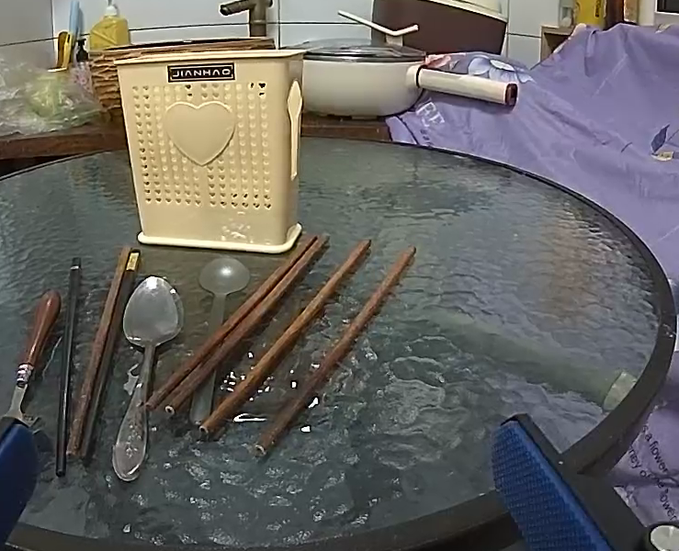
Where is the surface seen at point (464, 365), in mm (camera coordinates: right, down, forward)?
(71, 51, 312)

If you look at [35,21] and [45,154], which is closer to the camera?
[45,154]

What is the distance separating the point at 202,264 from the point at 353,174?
0.294 m

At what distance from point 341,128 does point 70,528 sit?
2.794ft

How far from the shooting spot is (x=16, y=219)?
51.4cm

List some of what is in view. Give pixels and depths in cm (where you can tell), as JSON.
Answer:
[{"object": "clear spoon", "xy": [218, 308]}, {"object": "cream holder", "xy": [211, 151], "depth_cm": 41.3}, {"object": "steel spoon", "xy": [147, 363], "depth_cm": 29.2}, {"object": "glass desk", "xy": [492, 308]}]

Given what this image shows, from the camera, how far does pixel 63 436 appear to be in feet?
0.771

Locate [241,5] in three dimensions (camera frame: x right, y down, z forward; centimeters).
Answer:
(-20.6, -60.2, 114.8)

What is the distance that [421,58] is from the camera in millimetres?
970

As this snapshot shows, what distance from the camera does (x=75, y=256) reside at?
0.433m

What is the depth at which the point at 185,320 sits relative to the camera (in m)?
0.345

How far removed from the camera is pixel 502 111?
0.891 metres

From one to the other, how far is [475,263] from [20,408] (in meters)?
0.340

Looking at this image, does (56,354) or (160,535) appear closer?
(160,535)

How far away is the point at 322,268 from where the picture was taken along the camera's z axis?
0.425 meters

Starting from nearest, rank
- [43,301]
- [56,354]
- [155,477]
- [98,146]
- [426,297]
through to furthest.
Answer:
[155,477] < [56,354] < [43,301] < [426,297] < [98,146]

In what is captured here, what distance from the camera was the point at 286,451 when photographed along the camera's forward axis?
9.66 inches

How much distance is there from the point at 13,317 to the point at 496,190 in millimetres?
510
